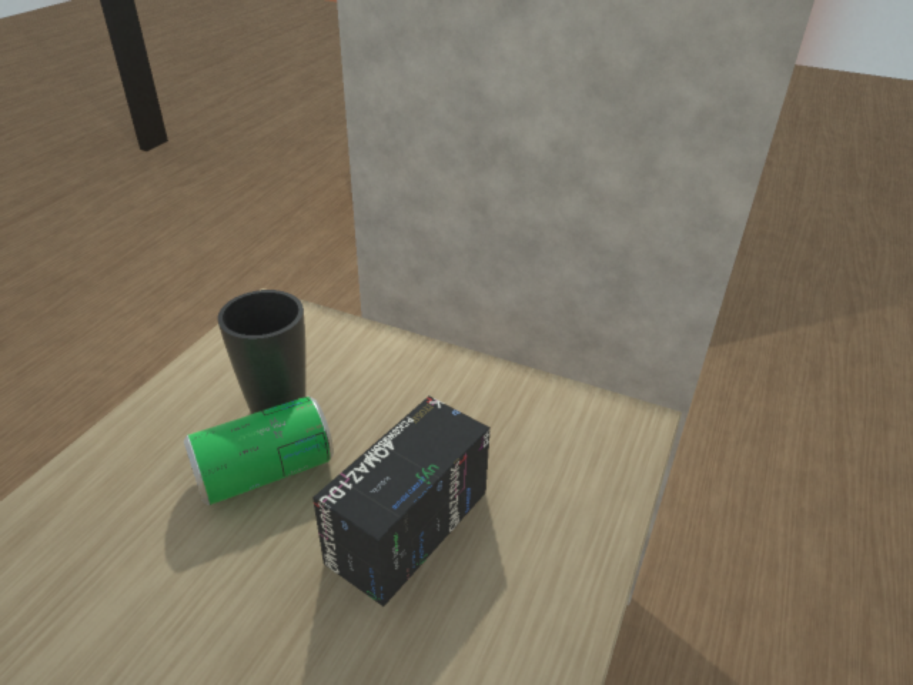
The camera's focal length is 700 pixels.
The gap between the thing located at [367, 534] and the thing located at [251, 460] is 6 centimeters.
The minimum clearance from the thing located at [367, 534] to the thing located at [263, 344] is 13 centimeters.
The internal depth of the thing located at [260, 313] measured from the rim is 12 centimeters.
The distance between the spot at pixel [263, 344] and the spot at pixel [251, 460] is 10 centimeters.
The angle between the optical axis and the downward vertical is 52°.
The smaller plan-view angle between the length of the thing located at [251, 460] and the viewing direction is 61°.
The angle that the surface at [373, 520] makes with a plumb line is 90°.
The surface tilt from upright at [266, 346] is 2°.
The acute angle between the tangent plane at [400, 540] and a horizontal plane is 90°.
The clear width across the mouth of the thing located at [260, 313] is 7 centimeters.
